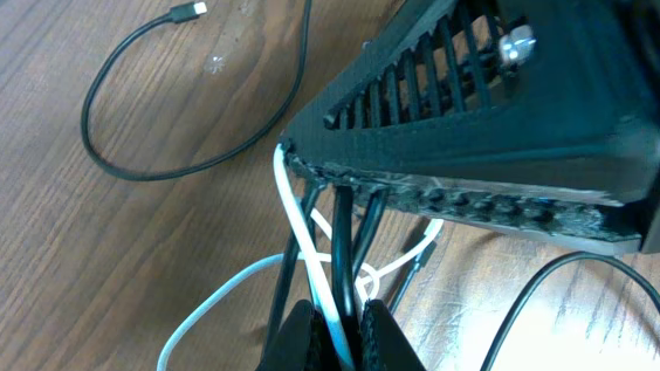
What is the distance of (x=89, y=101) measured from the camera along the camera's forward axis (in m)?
0.298

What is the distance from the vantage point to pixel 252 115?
0.281 metres

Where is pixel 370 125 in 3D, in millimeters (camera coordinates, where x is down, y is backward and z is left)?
(-14, -89, -9)

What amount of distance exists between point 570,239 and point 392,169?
4.2 centimetres

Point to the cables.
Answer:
[342,236]

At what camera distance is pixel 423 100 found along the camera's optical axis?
7.9cm

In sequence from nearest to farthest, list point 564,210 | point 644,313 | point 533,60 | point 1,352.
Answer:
point 533,60
point 564,210
point 644,313
point 1,352

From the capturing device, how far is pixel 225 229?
0.857 feet

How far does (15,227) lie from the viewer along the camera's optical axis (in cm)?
27.9

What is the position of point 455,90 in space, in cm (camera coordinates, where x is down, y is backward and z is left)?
(-1.7, -6.9, -2.3)

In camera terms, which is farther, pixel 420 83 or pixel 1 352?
pixel 1 352

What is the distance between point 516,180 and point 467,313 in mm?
197

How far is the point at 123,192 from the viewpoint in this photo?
27.7cm

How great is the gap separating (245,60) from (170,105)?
0.217 ft

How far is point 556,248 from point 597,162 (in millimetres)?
221

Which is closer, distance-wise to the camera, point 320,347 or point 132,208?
point 320,347

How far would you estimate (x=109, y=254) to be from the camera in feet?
0.872

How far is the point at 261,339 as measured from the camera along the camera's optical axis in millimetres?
240
